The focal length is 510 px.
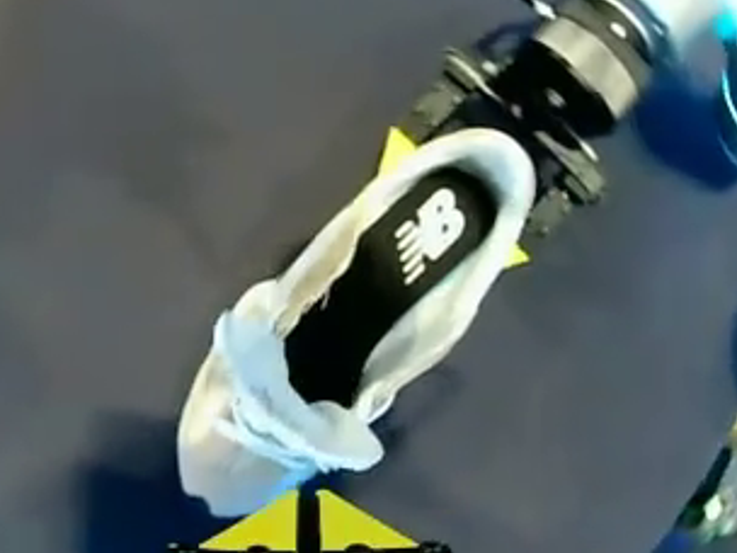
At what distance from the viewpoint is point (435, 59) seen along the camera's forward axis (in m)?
0.385

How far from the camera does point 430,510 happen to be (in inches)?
13.95

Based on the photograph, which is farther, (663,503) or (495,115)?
(663,503)

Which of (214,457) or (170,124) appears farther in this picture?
(170,124)

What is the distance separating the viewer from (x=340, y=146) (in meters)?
0.366

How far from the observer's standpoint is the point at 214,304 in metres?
0.343

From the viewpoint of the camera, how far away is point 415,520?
35.2 cm

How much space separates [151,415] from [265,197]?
17.5 centimetres

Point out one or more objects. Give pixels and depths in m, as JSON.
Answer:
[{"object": "shoe", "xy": [367, 287], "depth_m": 0.328}]

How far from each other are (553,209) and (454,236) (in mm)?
67

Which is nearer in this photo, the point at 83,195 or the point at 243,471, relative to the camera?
the point at 243,471

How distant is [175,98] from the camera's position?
0.349 m

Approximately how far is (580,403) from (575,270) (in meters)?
0.106

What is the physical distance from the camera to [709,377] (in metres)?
0.405

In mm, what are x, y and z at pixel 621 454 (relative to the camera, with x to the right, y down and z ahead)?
(221, 148, 383)

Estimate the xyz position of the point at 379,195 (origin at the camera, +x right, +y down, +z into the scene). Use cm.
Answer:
(0.6, -4.5, 28.4)

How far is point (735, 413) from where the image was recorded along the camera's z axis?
16.08 inches

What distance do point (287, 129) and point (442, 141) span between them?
5.36 inches
